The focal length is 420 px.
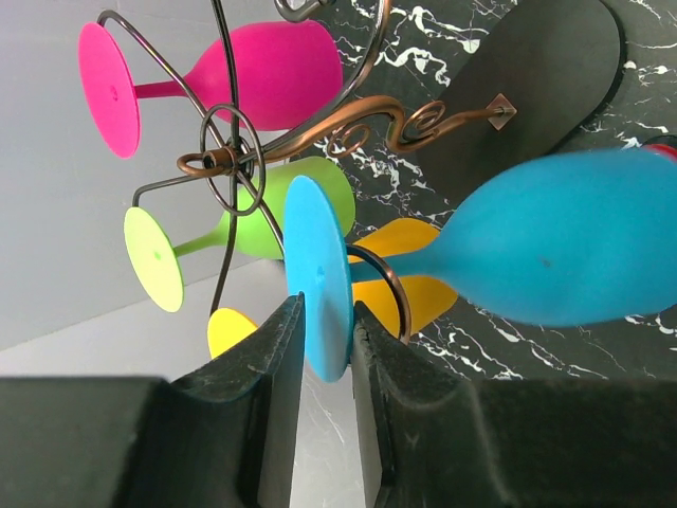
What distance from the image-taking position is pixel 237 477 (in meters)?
0.06

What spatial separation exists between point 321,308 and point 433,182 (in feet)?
1.22

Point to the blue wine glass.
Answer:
(571, 238)

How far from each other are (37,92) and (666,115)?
60.0 centimetres

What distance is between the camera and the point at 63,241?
21.34 inches

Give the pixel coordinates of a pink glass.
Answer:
(270, 74)

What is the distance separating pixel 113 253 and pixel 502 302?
1.899 feet

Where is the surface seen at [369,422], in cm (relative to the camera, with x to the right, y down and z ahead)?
(0.8, 3.2, 8.0)

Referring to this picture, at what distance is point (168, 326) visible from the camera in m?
0.64

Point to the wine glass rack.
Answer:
(227, 159)

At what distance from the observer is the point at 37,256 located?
0.53 metres

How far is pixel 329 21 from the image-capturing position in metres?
0.54

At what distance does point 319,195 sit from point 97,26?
190 millimetres

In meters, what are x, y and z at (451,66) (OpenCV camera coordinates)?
(0.129, -0.204, 0.441)

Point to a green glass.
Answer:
(328, 182)

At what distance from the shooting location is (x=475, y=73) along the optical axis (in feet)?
1.33

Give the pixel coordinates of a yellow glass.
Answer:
(428, 302)

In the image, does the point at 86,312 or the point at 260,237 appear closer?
the point at 260,237

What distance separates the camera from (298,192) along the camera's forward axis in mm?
157

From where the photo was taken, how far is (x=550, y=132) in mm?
373

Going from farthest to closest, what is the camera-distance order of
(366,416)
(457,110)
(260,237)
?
1. (457,110)
2. (260,237)
3. (366,416)
